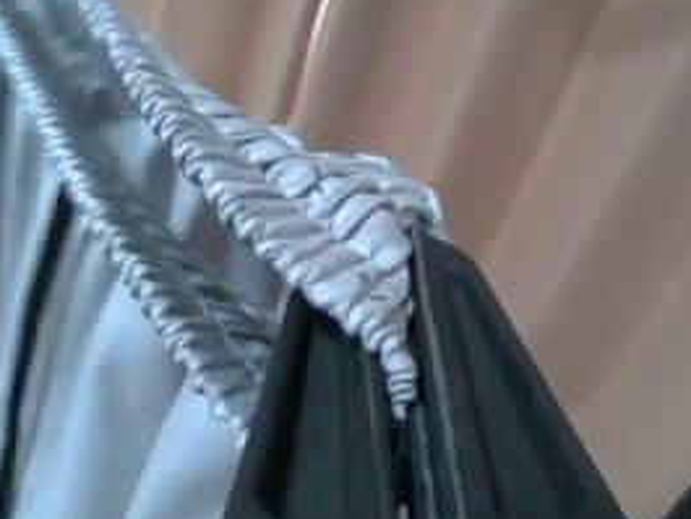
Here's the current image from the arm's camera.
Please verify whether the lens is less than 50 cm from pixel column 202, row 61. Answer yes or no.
no
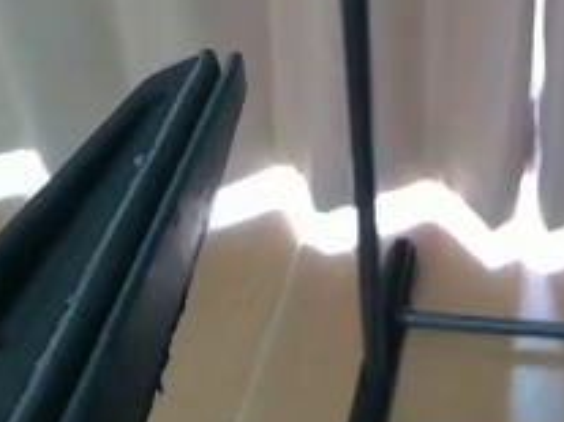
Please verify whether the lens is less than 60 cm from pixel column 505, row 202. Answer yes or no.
no
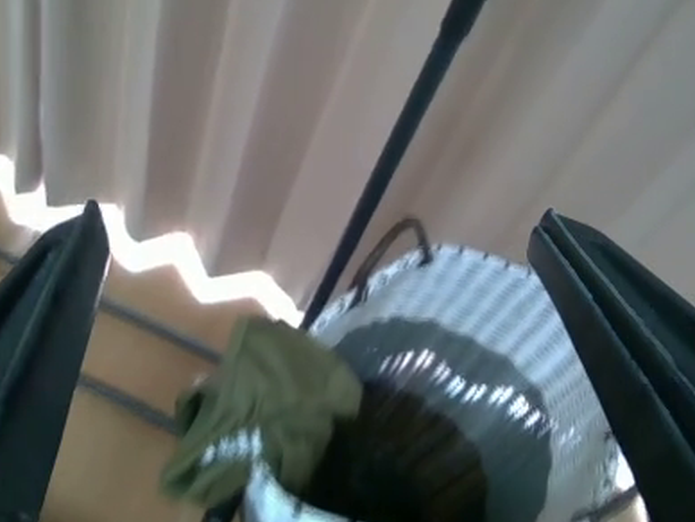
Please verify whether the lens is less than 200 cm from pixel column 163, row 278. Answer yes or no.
yes
